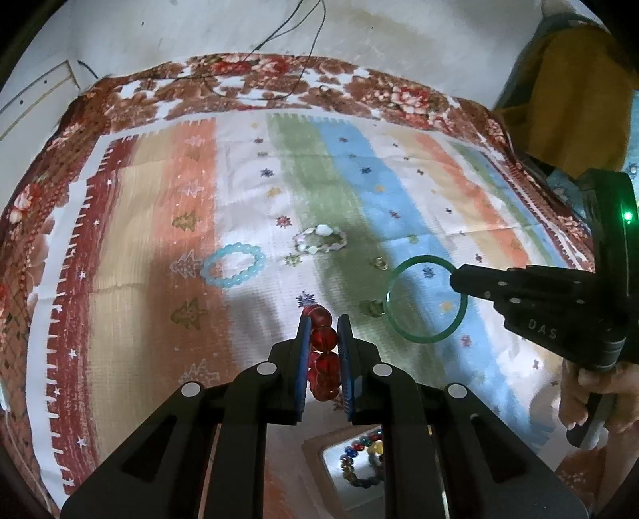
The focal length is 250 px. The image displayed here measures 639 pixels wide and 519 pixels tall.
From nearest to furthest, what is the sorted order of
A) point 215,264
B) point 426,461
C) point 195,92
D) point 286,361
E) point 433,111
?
point 426,461, point 286,361, point 215,264, point 195,92, point 433,111

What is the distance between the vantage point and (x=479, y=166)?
0.68 meters

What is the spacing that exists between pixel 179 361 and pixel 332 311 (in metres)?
0.17

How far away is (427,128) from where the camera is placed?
2.387 feet

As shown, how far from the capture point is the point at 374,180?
0.44 m

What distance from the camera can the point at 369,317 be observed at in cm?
28.2

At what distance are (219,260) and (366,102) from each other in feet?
2.44

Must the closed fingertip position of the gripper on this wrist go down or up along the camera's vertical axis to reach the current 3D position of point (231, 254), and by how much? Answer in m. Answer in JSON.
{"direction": "up", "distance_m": 0.047}

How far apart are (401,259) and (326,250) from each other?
113 millimetres

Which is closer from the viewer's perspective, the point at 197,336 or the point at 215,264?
the point at 197,336

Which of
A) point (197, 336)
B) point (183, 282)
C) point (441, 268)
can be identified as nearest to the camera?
point (197, 336)

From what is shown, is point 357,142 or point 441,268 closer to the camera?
point 441,268

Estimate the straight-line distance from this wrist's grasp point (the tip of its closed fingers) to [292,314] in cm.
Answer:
13.7

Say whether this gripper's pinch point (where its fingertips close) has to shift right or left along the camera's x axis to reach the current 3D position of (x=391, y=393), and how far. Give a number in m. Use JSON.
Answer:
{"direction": "right", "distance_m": 0.021}

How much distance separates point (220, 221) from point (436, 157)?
1.925ft

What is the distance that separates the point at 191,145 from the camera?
15.05 inches

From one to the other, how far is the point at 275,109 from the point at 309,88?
0.767 ft

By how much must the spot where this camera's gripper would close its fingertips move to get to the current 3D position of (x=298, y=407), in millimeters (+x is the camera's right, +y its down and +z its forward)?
(-8, 9, -65)

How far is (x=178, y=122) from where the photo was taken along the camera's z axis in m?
0.42

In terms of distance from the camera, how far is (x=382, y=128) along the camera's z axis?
1.980ft

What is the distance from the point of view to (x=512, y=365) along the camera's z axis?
0.908 ft

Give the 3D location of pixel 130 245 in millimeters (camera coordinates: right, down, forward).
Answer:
(-256, -24, 251)

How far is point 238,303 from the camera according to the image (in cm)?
25.4

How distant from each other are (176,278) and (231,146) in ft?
0.93

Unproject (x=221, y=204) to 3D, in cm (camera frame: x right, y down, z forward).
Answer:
(-14.5, -8.5, 32.2)

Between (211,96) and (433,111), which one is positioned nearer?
(211,96)

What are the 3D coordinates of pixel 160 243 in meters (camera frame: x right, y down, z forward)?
(-0.209, -0.026, 0.265)
